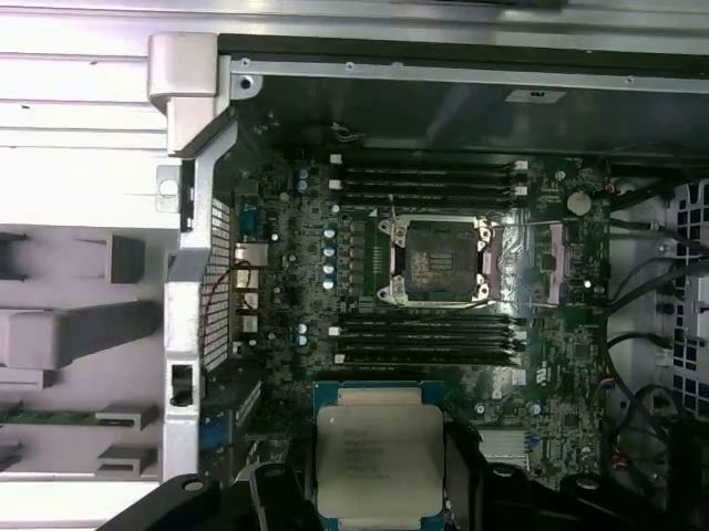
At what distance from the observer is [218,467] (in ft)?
0.81

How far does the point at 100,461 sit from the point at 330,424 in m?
0.29

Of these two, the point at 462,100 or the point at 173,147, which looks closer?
the point at 173,147

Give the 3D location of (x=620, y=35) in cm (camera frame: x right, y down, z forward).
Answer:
(23.8, -21.0, 38.7)

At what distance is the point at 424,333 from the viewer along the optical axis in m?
0.36

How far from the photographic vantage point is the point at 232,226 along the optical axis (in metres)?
0.33

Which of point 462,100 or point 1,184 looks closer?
point 462,100

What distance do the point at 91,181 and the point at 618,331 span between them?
474 mm

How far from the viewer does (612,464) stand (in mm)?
363

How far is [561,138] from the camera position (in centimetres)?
32.7

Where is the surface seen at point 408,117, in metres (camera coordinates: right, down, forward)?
(0.035, -0.101, 0.287)

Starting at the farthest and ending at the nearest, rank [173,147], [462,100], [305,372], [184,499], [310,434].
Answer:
1. [305,372]
2. [462,100]
3. [173,147]
4. [310,434]
5. [184,499]

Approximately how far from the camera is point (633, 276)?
37.8 cm

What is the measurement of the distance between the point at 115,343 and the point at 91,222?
0.12 m

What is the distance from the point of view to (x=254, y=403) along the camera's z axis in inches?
12.56

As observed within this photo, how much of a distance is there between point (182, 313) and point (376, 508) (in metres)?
0.12

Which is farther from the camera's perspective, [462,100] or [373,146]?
[373,146]

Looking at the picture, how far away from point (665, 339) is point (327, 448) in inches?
14.53

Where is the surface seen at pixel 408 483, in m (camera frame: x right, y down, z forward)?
(0.018, 0.070, 0.143)

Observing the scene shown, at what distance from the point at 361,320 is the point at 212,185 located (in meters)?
0.18

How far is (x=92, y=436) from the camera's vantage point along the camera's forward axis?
363mm

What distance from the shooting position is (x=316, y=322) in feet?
1.18

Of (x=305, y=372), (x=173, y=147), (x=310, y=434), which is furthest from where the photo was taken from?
(x=305, y=372)
